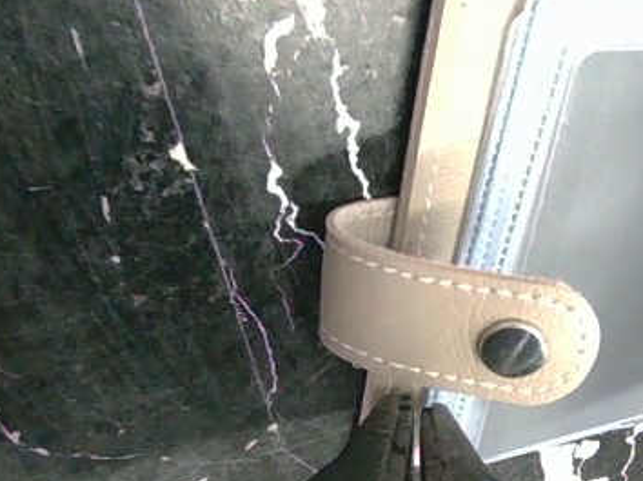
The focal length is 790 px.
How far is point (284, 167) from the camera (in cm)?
11.5
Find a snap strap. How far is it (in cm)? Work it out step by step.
Location: (451, 323)
Opposite edges: (324, 262), (577, 385)
Apparent size = √((577 - 324)² + (385 - 262)²) = 281 px
Real size ≈ 4.2 cm
Distance from the camera = focal length · real size / apparent size = 790 · 4.2 / 281 = 11.8 cm
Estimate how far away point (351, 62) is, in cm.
10.9
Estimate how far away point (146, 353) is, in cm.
12.5
